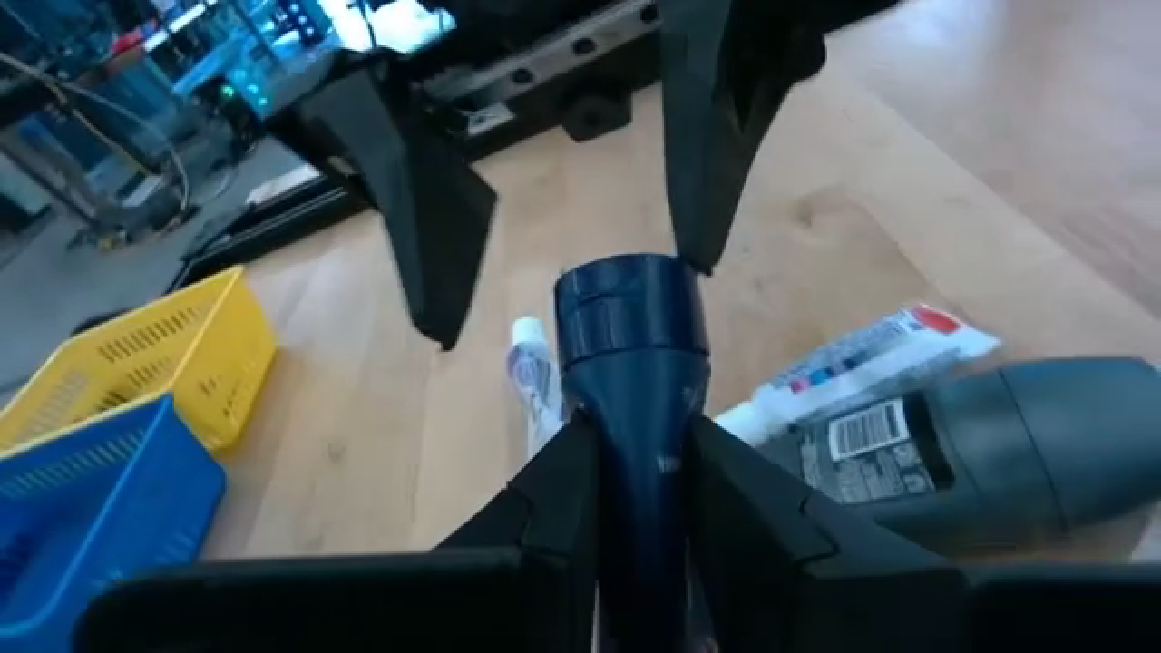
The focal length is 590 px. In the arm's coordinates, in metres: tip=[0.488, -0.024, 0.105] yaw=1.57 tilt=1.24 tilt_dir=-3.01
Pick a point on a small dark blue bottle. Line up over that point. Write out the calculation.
Small dark blue bottle: pixel (630, 354)
Spot straight below the gripper: (639, 435)
Offset right in the picture: about 0.004 m
Offset up in the picture: about 0.004 m
Picture right, in the arm's axes = (cos(yaw), sin(yaw)) = (cos(1.57), sin(1.57)) = (0.001, 1.000)
Picture up, in the arm's axes = (-sin(yaw), cos(yaw)) = (-1.000, 0.001)
Move = offset right * picture right + offset up * picture up = 0.004 * (0.001, 1.000) + 0.004 * (-1.000, 0.001) = (-0.004, 0.004) m
Target = tip + move = (0.488, -0.024) + (-0.004, 0.004) = (0.484, -0.020) m
Length of the move = sqrt((-0.004)^2 + 0.004^2) = 0.006 m
Lined up already (within 0.02 m)? 0.006 < 0.02, so yes
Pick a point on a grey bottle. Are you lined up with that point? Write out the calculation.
Grey bottle: pixel (989, 436)
Spot straight below the gripper: (639, 435)
Offset right in the picture: about 0.075 m
Offset up in the picture: about 0.026 m
Picture right, in the arm's axes = (cos(yaw), sin(yaw)) = (cos(1.57), sin(1.57)) = (0.001, 1.000)
Picture up, in the arm's axes = (-sin(yaw), cos(yaw)) = (-1.000, 0.001)
Move = offset right * picture right + offset up * picture up = 0.075 * (0.001, 1.000) + 0.026 * (-1.000, 0.001) = (-0.026, 0.075) m
Target = tip + move = (0.488, -0.024) + (-0.026, 0.075) = (0.462, 0.051) m
Length of the move = sqrt((-0.026)^2 + 0.075^2) = 0.079 m
Lined up (within 0.02 m)? 0.079 >= 0.02, so no
